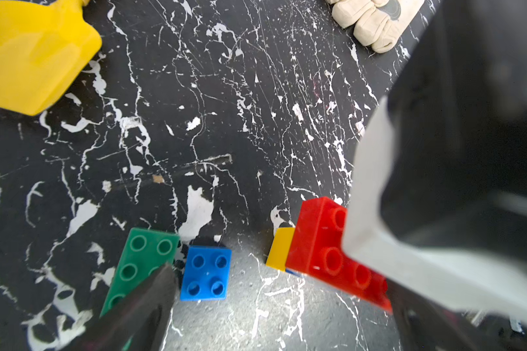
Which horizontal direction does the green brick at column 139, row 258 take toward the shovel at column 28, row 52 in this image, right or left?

left

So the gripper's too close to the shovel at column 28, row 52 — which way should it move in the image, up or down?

down

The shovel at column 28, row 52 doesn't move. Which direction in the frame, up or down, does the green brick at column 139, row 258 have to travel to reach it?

up

